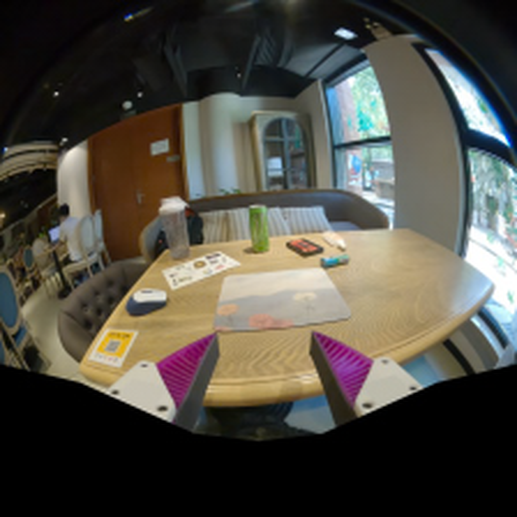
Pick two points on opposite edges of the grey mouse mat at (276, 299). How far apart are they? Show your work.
Real size: about 26.0 cm
Edge pixels: (218, 305), (340, 294)
Size in pixels = sqrt((340 - 218)^2 + (305 - 294)^2) = 122 px
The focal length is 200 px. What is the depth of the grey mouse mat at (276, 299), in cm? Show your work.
Depth = focal length * real size / size in pixels = 200 * 26.0 / 122 = 42.6 cm
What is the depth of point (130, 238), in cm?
296.9
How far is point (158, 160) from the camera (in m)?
2.681
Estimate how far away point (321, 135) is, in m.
2.274
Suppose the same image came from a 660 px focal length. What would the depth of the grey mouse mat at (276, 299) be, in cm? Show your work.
Depth = focal length * real size / size in pixels = 660 * 26.0 / 122 = 140.7 cm
